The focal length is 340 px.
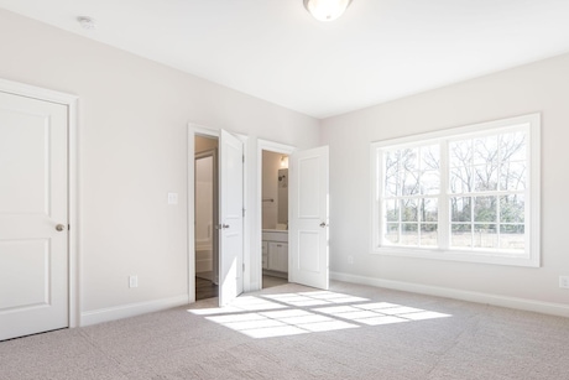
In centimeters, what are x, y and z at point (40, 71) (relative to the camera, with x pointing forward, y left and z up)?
(293, 212, 102)

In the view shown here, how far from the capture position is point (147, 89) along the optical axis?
3635 millimetres

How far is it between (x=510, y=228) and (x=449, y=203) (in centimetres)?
72

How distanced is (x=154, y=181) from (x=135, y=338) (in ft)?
5.29

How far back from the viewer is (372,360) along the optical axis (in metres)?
2.39

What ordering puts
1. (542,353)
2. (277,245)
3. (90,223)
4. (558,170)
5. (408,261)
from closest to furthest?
(542,353), (90,223), (558,170), (408,261), (277,245)

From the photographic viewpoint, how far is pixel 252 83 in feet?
14.4

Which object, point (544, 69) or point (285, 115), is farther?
point (285, 115)

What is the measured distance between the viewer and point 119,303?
3262 mm

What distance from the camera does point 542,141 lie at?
3882 millimetres

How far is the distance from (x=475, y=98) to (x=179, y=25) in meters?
3.50

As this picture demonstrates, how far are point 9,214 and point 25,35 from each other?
151 cm

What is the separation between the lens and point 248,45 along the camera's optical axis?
3425 millimetres

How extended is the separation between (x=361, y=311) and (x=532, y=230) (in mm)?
2071

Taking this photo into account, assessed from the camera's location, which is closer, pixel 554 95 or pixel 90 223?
pixel 90 223

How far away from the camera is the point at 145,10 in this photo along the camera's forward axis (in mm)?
2828

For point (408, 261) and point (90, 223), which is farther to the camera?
point (408, 261)

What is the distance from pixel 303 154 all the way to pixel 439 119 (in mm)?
1858

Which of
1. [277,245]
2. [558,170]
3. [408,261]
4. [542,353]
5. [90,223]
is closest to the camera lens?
[542,353]

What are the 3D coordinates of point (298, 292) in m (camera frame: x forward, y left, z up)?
(4.49, -0.18, -1.39)

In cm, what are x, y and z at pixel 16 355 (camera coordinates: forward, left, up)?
(230, 195, -121)

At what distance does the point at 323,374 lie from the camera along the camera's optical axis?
2.15m

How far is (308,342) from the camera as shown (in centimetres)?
271
